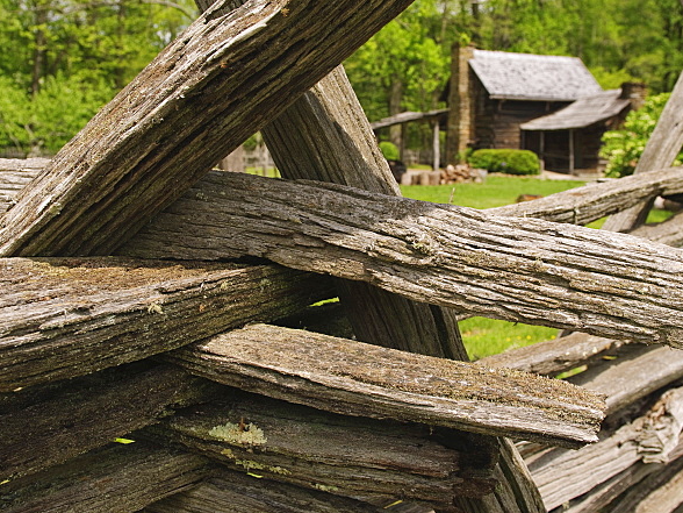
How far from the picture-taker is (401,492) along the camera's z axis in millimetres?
1607

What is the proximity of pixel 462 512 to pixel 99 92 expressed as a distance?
1619 centimetres

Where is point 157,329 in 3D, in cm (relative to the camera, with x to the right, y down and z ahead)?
(-40, 16, 141)

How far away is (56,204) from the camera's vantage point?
4.56ft

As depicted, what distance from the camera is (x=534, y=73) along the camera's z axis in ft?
93.3

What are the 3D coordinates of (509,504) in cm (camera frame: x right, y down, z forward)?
(52, 75, 193)

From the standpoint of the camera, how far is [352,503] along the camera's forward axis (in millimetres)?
1717

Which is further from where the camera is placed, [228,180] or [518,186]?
[518,186]

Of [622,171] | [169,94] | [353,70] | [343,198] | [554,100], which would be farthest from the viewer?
[554,100]

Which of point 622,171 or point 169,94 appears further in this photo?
point 622,171

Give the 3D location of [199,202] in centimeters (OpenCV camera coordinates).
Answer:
(-36, -14, 159)

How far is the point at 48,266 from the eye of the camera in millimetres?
1411

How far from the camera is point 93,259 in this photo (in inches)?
59.0

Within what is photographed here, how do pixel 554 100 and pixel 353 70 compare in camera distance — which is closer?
pixel 353 70

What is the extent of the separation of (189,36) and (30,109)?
14.3 meters

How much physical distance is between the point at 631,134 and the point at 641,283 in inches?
369

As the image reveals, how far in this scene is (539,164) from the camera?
24.8 m

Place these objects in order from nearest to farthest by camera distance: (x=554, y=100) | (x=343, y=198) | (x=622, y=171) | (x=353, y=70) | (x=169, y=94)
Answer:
(x=169, y=94)
(x=343, y=198)
(x=622, y=171)
(x=353, y=70)
(x=554, y=100)

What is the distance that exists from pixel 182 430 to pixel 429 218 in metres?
0.83

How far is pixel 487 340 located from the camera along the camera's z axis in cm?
468

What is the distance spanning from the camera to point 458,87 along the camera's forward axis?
27.7 m

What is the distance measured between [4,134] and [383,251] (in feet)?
55.1

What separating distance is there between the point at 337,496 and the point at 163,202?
91cm
